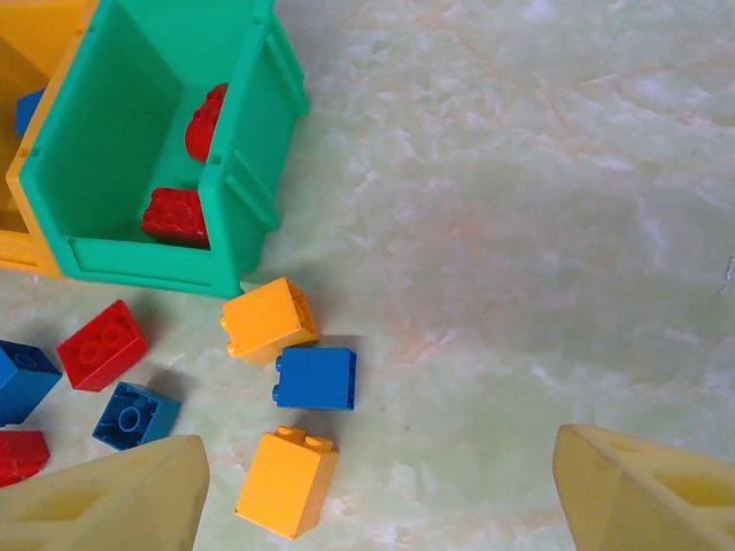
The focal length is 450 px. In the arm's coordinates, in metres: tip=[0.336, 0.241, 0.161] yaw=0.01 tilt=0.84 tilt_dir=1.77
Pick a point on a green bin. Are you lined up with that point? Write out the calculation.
Green bin: at (249, 172)
Going straight down, the gripper lands at: (441, 452)
Gap right in the picture: about -0.086 m
Gap up in the picture: about 0.141 m
Picture right, in the arm's axes = (cos(yaw), sin(yaw)) = (cos(0.01), sin(0.01)) = (1.000, 0.010)
Picture up, in the arm's axes = (-sin(yaw), cos(yaw)) = (-0.010, 1.000)
Move = gap right * picture right + gap up * picture up = -0.086 * (1.000, 0.010) + 0.141 * (-0.010, 1.000) = (-0.087, 0.140) m
New position = tip + move = (0.336, 0.241) + (-0.087, 0.140) = (0.249, 0.381) m
Distance to move = sqrt((-0.087)^2 + 0.140^2) = 0.165 m
Lined up (within 0.02 m)? 0.165 >= 0.02, so no
